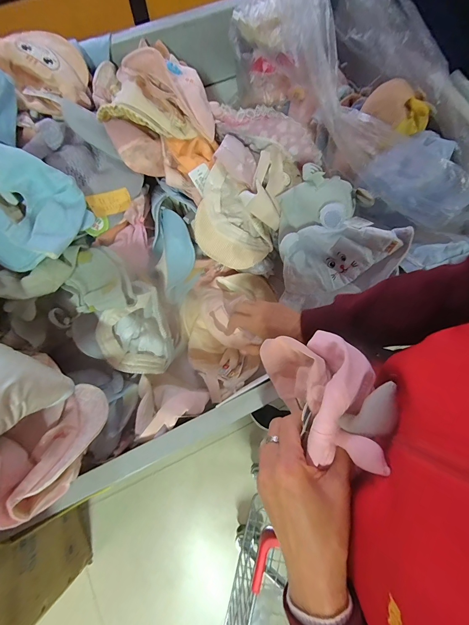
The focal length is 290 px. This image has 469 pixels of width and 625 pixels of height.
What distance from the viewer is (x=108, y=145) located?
488 millimetres

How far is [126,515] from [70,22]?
96.74 inches

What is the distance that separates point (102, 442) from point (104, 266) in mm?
278

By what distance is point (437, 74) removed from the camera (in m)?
0.576

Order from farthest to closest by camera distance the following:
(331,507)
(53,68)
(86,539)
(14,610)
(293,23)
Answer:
1. (86,539)
2. (14,610)
3. (53,68)
4. (293,23)
5. (331,507)

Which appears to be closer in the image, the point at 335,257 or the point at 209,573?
the point at 335,257

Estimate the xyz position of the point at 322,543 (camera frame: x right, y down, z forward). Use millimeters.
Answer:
(64, 169, 215)

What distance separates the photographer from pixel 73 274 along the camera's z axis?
1.505 ft

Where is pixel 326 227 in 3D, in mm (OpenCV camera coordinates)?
(152, -140, 485)

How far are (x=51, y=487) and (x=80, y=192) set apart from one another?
39.5 centimetres

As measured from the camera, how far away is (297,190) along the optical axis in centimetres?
50.8

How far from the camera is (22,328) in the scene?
447mm

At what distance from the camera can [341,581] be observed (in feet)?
0.686

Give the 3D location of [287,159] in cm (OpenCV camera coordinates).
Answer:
(10.9, -31.7, 60.9)

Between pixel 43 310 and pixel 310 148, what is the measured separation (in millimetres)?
581

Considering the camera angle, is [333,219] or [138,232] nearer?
[333,219]

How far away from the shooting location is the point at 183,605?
1118mm

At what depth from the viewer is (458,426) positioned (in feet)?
0.550

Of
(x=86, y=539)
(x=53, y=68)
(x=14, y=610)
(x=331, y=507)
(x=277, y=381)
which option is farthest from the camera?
(x=86, y=539)

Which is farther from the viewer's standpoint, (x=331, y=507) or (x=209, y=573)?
(x=209, y=573)

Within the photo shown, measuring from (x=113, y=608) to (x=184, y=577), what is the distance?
0.916 ft

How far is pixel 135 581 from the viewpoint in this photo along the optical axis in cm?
113.3

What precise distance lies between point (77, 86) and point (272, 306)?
1.826 feet
